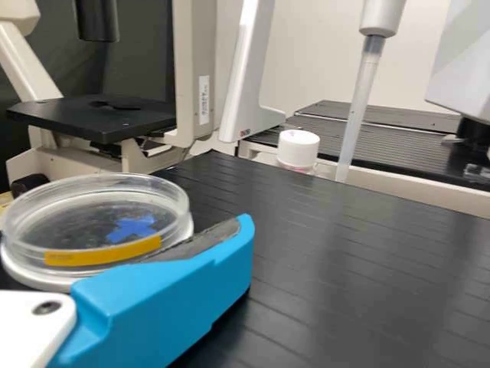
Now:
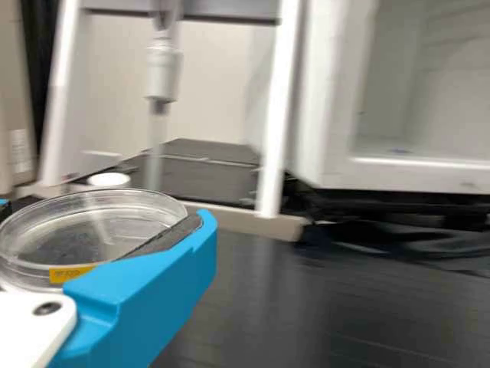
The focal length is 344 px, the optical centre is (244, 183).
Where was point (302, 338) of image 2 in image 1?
out of view
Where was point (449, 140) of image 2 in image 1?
out of view
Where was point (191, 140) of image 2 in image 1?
[337, 102]
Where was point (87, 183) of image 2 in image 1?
[262, 142]
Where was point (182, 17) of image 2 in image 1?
out of view
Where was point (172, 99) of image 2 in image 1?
[394, 33]
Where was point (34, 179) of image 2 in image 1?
[212, 134]
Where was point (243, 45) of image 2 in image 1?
out of view
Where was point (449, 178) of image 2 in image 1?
out of view
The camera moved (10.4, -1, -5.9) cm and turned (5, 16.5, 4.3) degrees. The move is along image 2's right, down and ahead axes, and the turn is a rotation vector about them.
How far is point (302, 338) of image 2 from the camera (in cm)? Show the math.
Same point in image 1: out of view, so can't triangulate
Depth by eye: about 20.3 cm
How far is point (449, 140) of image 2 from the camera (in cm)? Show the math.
Same point in image 1: out of view, so can't triangulate
Depth by eye: about 55.7 cm
